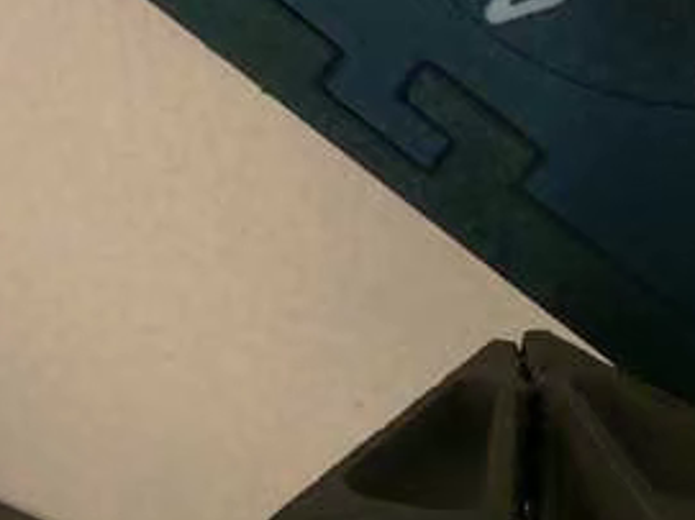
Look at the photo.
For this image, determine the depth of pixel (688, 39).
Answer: 10.8 cm
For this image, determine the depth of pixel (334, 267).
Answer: 24.6 cm
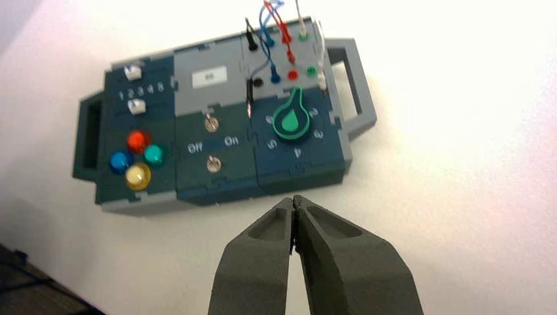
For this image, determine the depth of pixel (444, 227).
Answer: 34.8 cm
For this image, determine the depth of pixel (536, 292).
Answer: 31.3 cm
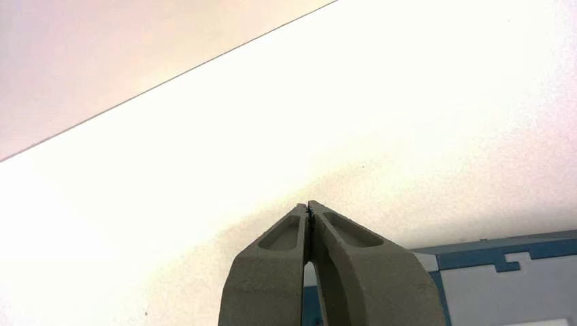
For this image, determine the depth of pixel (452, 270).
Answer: 20.2 cm
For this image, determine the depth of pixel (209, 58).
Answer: 34.4 cm
